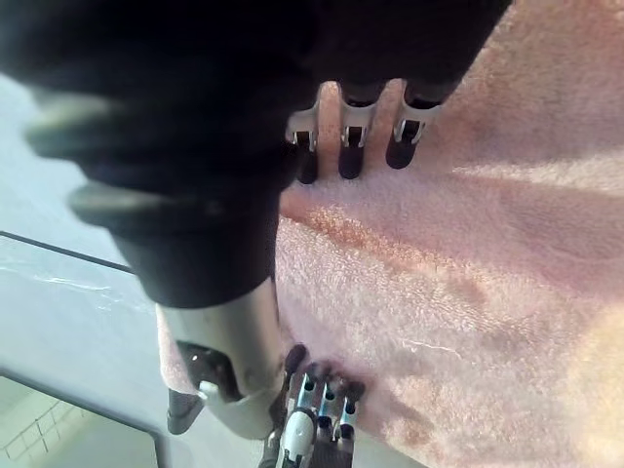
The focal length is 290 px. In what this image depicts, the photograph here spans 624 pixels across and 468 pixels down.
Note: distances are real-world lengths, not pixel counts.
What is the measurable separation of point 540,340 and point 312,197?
17.7cm

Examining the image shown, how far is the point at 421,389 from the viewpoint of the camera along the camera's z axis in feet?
0.731

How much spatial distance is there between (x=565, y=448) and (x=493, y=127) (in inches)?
9.06

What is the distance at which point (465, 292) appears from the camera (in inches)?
7.65

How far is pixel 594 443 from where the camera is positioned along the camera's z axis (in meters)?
0.199

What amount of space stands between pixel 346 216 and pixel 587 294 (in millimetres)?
155

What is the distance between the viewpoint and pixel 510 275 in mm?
185

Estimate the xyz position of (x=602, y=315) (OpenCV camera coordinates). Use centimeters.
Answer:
(18.4, 4.5, 17.9)

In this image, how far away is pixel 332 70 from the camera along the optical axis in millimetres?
61

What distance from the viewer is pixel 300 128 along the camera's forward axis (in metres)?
0.141

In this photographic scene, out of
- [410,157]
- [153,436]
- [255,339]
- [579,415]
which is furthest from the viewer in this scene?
[153,436]

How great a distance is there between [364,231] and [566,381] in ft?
0.544

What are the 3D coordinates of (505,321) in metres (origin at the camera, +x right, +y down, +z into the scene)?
(0.132, 0.051, 0.192)

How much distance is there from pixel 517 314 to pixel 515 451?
0.369 feet

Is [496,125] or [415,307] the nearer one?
[496,125]

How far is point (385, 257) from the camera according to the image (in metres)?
0.204

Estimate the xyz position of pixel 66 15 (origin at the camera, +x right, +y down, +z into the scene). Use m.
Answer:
(-0.030, -0.029, 0.037)

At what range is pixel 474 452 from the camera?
0.223 metres

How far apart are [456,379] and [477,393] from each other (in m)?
0.017

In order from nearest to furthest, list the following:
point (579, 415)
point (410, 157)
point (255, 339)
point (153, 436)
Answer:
point (255, 339), point (410, 157), point (579, 415), point (153, 436)

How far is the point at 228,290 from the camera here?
0.061 metres

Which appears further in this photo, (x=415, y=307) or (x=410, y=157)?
(x=415, y=307)

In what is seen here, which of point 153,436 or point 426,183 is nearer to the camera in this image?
point 426,183
